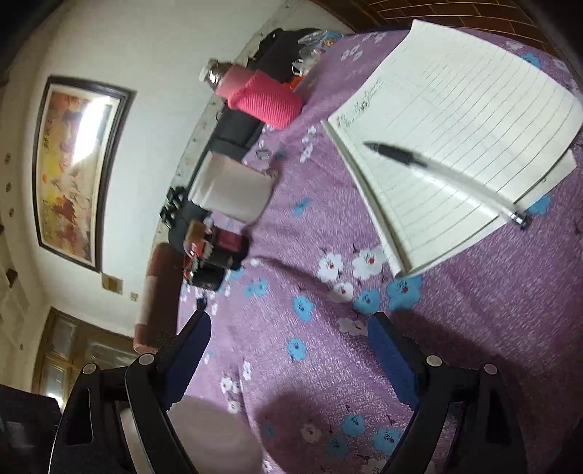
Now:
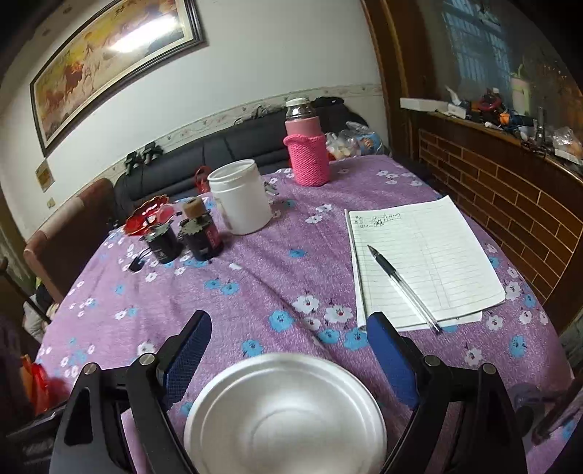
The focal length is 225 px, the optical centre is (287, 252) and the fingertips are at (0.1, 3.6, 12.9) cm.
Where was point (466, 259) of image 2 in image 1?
[495, 76]
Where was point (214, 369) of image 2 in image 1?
[276, 383]
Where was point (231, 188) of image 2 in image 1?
[207, 193]
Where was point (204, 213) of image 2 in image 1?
[208, 229]
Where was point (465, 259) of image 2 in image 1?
[494, 78]
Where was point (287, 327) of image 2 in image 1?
[310, 317]
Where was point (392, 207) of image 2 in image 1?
[368, 77]
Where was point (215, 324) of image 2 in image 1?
[264, 332]
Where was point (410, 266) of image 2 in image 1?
[430, 133]
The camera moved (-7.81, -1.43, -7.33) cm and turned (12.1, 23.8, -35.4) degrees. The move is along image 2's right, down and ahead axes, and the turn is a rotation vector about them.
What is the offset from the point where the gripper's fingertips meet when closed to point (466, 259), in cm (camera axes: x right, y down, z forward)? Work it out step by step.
In image 1: (495, 76)
Lens distortion: too large to triangulate
Depth ≈ 20.2 cm
Right of the camera ≈ 21.1 cm
Down from the camera ≈ 0.8 cm
From the fingertips = (right, down, depth) − fingertips = (21.1, 0.8, 20.2) − (0.1, 3.6, 12.9) = (21.0, -2.8, 7.3) cm
Would closing now pinch that exact spot? no
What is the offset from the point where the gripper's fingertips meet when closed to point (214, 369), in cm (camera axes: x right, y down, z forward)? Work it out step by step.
In image 1: (276, 383)
Lens distortion: significant, but it mostly cancels in the depth
Without the rotation = (276, 383) rotated by (-12.1, -23.8, 35.4) degrees = (38, 414)
Shift in x = 38 − 214 = -176 px
Pixels from centre = 38 − 287 = -249 px
Depth = (focal length × move right − pixels from centre × move ahead) ÷ shift = (225 × (-7.81) − (-249) × (-7.33)) ÷ (-176) = (-1757.25 − 1825.17) ÷ (-176) = -3582.42 ÷ (-176) = 20.4 cm
Right of the camera ≈ -7.7 cm
Down from the camera ≈ 12.3 cm
From the fingertips = (right, down, depth) − fingertips = (-7.7, 12.3, 20.4) − (0.1, 3.6, 12.9) = (-7.8, 8.7, 7.5) cm
Would closing now pinch that exact spot? no
